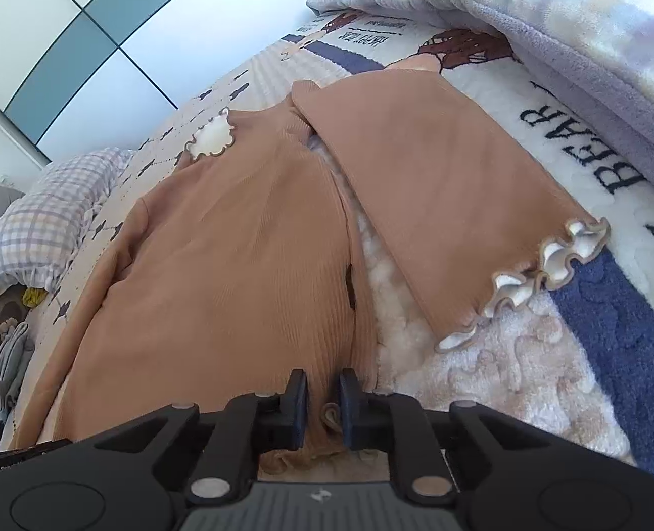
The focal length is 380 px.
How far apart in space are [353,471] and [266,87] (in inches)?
27.73

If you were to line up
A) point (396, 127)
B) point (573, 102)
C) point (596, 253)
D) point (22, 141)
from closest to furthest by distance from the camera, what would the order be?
point (596, 253) < point (573, 102) < point (396, 127) < point (22, 141)

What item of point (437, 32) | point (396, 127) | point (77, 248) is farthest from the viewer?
point (77, 248)

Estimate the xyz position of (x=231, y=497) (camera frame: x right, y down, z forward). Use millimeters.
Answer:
(-16, 38, 52)

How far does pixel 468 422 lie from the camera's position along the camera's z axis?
0.249 feet

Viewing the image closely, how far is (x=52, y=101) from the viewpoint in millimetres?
1418

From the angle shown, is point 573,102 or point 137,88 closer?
point 573,102

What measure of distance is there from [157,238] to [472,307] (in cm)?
33.9

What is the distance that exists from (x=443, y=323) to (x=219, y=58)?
178.7 cm

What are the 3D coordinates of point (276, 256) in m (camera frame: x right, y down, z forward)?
(-0.031, -0.006, 0.227)

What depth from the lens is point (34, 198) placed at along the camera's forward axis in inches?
34.23

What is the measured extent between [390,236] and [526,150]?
0.305 ft

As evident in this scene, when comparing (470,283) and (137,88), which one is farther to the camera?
(137,88)

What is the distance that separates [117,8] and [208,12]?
1.488 feet

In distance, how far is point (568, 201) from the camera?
0.138 m

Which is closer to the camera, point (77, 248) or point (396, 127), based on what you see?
point (396, 127)

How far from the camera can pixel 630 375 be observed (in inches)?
3.64

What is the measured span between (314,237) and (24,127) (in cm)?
216.3

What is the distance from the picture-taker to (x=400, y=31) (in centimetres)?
44.9

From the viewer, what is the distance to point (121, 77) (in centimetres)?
145.7

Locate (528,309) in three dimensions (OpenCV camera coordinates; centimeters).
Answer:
(8.1, 1.7, 13.4)

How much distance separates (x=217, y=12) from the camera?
137.8cm

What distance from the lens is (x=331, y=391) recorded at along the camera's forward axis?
0.133m
